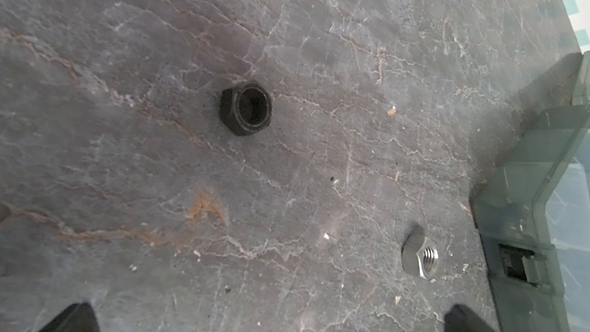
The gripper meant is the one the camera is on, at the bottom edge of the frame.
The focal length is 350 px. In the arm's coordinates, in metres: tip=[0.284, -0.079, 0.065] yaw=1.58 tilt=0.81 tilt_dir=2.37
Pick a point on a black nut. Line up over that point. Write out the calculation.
Black nut: pixel (246, 109)
Spot straight below the gripper: (176, 271)
Gap right in the image ≈ 0.030 m
Gap up in the image ≈ 0.062 m
Image right, in the arm's axes = (cos(yaw), sin(yaw)) = (cos(1.58), sin(1.58)) = (-0.009, 1.000)
Image up, in the arm's axes = (-sin(yaw), cos(yaw)) = (-1.000, -0.009)
Move = gap right * image right + gap up * image up = 0.030 * (-0.009, 1.000) + 0.062 * (-1.000, -0.009) = (-0.062, 0.029) m
Target = tip + move = (0.284, -0.079) + (-0.062, 0.029) = (0.222, -0.050) m
Distance to move = sqrt((-0.062)^2 + 0.029^2) = 0.068 m
Lined up already (within 0.02 m)? 0.068 >= 0.02, so no
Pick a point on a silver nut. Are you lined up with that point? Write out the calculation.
Silver nut: pixel (422, 255)
Spot straight below the gripper: (176, 271)
Gap right in the image ≈ 0.157 m
Gap up in the image ≈ -0.016 m, ignoring height (the point only appears above the landing spot because of the viewpoint)
Image right, in the arm's axes = (cos(yaw), sin(yaw)) = (cos(1.58), sin(1.58)) = (-0.009, 1.000)
Image up, in the arm's axes = (-sin(yaw), cos(yaw)) = (-1.000, -0.009)
Move = gap right * image right + gap up * image up = 0.157 * (-0.009, 1.000) + (-0.016) * (-1.000, -0.009) = (0.015, 0.157) m
Target = tip + move = (0.284, -0.079) + (0.015, 0.157) = (0.299, 0.078) m
Distance to move = sqrt(0.015^2 + 0.157^2) = 0.158 m
Lined up (within 0.02 m)? 0.158 >= 0.02, so no
